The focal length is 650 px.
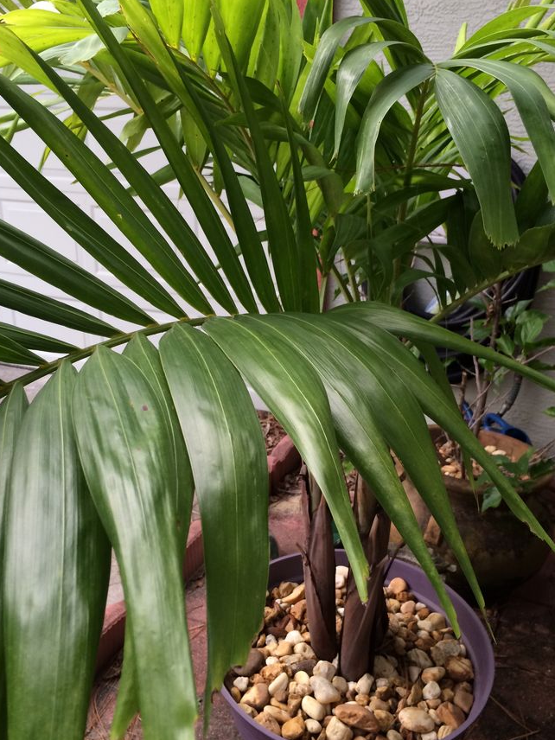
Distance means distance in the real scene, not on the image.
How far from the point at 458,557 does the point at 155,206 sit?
393 millimetres

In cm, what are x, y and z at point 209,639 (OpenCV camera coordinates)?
(-4, 16, 39)

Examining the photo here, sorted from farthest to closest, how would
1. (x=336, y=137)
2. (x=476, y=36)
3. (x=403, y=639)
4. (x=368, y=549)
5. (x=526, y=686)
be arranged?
(x=526, y=686) → (x=403, y=639) → (x=368, y=549) → (x=476, y=36) → (x=336, y=137)

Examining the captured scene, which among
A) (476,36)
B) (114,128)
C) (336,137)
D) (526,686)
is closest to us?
(336,137)

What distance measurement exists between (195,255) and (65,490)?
28 centimetres

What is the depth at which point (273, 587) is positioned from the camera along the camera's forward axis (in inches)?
45.7

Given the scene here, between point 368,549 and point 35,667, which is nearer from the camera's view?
point 35,667

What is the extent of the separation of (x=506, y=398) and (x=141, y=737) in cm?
128

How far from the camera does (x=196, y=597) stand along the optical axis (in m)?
1.49

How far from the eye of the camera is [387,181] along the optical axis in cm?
87

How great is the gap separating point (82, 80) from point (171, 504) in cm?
76

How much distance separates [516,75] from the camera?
1.94 ft

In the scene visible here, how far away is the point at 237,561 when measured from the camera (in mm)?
394

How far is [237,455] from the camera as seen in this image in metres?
0.41

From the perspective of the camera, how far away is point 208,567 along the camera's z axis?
39 cm

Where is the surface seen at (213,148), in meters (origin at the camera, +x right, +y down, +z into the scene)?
(-0.06, -0.21, 0.62)

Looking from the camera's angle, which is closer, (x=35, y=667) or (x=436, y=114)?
(x=35, y=667)

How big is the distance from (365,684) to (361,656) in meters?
0.05

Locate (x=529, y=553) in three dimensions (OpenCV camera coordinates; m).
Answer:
(0.52, 0.38, 1.36)

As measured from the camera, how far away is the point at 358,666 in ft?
3.20

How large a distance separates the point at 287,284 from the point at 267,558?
0.34m

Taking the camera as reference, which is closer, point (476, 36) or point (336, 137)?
point (336, 137)

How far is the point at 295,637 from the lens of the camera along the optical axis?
107 cm
